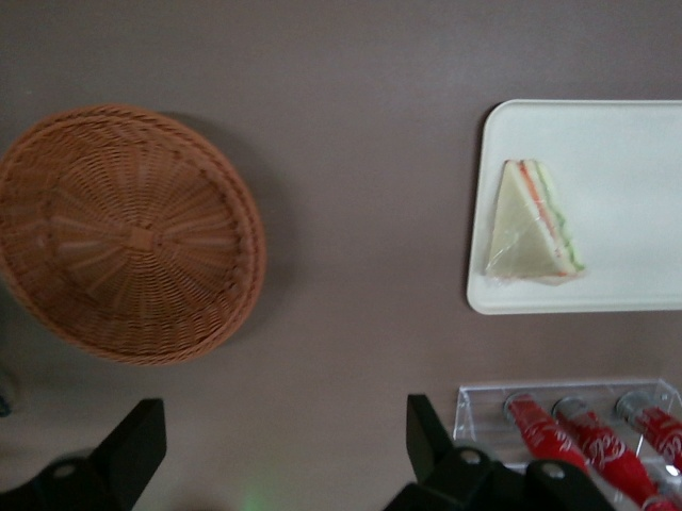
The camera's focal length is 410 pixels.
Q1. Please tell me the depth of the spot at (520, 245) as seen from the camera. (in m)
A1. roughly 0.521 m

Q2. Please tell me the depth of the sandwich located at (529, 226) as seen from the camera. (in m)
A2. roughly 0.513 m

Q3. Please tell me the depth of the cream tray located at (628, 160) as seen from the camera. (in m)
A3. roughly 0.493 m

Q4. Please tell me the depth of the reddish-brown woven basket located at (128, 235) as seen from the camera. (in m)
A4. roughly 0.485 m

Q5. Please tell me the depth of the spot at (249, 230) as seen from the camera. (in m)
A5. roughly 0.449 m

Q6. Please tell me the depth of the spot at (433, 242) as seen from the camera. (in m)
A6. roughly 0.518 m

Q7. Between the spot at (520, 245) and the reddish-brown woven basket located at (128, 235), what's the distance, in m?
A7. roughly 0.479 m

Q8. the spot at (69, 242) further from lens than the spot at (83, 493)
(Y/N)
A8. Y

